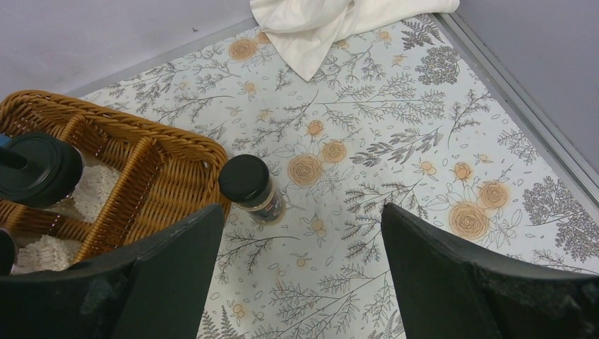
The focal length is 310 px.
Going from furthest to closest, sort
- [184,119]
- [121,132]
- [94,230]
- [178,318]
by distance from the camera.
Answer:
[184,119] → [121,132] → [94,230] → [178,318]

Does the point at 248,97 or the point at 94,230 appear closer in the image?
the point at 94,230

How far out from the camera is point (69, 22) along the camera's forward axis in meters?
0.368

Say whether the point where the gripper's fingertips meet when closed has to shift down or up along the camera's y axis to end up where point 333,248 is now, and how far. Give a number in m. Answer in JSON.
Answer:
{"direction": "down", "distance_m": 0.061}

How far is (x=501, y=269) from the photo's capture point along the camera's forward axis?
6.7 centimetres

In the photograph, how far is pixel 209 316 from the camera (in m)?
0.307

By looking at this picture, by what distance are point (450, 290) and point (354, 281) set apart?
0.789 feet

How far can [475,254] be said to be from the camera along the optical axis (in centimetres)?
8.2

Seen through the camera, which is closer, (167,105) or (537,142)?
(537,142)

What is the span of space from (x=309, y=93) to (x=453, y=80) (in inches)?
7.13

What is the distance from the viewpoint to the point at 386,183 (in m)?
0.339

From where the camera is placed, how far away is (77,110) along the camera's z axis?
1.108 feet

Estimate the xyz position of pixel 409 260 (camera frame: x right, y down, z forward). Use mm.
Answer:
(39, 32, 110)

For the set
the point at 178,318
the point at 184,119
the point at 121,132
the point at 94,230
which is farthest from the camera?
the point at 184,119

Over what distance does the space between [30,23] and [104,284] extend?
44.6cm

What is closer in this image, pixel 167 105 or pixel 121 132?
pixel 121 132

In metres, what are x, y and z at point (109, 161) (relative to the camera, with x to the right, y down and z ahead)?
(-0.237, -0.014, 0.371)

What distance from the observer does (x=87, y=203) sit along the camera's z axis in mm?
325

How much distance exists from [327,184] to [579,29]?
0.315 m

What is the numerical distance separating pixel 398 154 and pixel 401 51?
148 mm

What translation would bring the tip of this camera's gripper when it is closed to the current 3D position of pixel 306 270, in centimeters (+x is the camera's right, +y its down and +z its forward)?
(0.5, 8.2, 16.5)

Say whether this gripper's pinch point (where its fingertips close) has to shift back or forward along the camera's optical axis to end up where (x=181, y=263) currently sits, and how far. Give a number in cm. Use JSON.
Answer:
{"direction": "back", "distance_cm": 4.9}

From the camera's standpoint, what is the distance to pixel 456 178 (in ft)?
1.096

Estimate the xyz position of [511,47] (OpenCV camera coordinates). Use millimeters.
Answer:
(279, -168, 404)

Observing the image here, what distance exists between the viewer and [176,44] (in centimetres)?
45.1

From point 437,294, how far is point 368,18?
40.7 centimetres

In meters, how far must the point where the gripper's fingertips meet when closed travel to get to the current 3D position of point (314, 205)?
0.190
